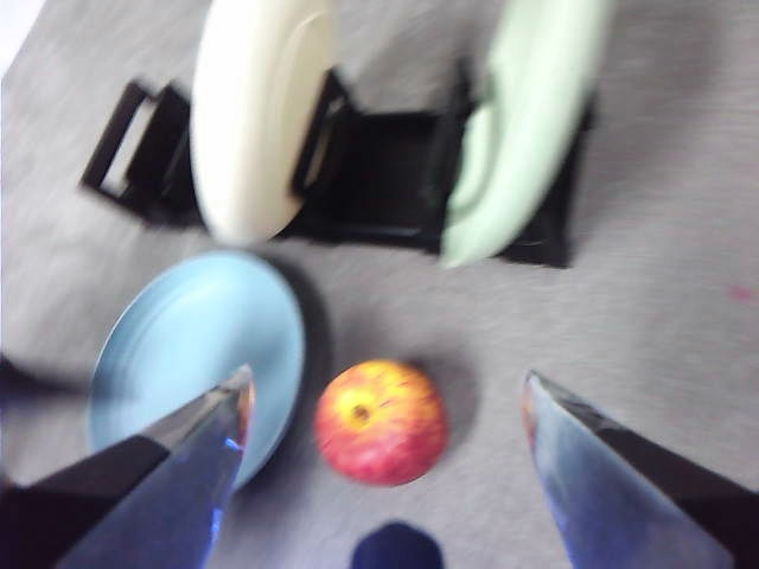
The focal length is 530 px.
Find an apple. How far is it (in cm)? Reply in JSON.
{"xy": [382, 422], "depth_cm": 28.2}
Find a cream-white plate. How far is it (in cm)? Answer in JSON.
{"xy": [255, 113], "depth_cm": 28.5}
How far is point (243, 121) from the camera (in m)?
0.281
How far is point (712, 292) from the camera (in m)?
0.302
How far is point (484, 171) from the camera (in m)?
0.370
